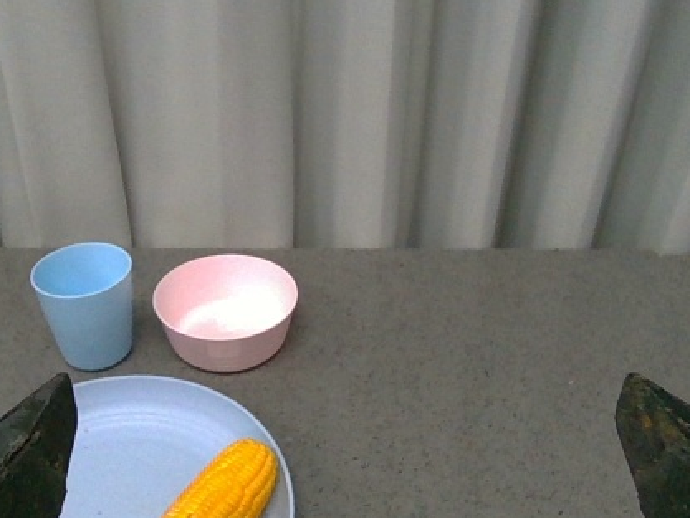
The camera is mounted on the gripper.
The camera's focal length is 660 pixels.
(1) How far in front of the tool tip does the plate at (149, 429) sit along the gripper's pointing direction, ignoring sideways offset?
Solution: 26.7 centimeters
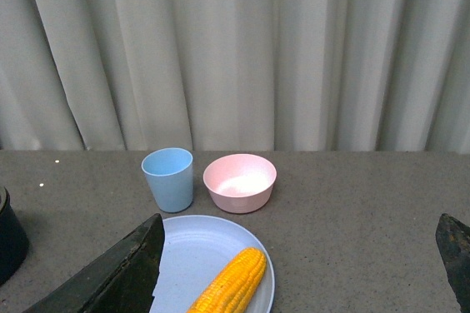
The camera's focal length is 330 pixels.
(2) How far in front of the tool tip does the cup at (172, 191) sit along the gripper's pointing direction, ignoring sideways offset?
Solution: 33.4 centimeters
